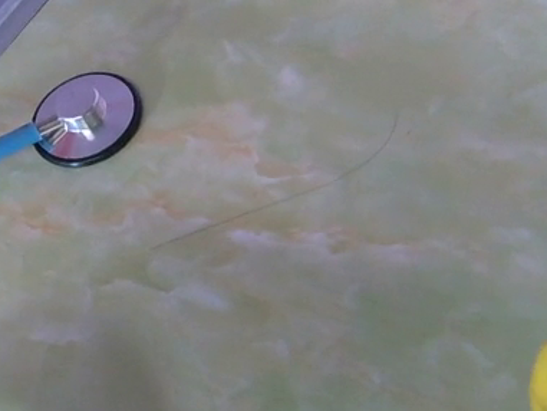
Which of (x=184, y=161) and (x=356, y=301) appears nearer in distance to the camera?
(x=356, y=301)

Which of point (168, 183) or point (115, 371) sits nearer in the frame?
point (115, 371)

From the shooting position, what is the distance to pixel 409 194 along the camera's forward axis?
7.73 inches

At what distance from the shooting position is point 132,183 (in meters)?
0.208

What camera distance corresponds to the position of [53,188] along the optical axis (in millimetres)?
210

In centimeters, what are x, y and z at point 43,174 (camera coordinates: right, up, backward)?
(-8.9, 1.2, -21.4)

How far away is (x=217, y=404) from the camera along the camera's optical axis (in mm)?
170

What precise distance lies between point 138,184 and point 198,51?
0.221 ft

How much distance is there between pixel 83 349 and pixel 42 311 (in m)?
0.021

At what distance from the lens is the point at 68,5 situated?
0.848 feet

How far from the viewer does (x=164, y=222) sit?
200 mm

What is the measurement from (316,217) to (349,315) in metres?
0.035

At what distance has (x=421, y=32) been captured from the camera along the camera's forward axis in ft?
0.755

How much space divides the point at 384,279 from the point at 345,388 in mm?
36

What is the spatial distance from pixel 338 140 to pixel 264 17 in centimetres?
7.2

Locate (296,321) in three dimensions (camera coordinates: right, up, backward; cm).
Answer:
(0.7, -3.6, -18.0)

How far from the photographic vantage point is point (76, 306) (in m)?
0.188

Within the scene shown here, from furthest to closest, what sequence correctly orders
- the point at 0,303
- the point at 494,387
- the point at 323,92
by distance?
the point at 323,92 > the point at 0,303 > the point at 494,387

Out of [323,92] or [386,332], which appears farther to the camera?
[323,92]

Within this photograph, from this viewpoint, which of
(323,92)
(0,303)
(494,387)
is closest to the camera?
(494,387)

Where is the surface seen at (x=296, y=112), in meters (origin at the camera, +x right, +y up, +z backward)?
(0.009, 0.036, -0.217)

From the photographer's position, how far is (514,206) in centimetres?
19.1

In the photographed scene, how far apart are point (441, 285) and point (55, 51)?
189 millimetres
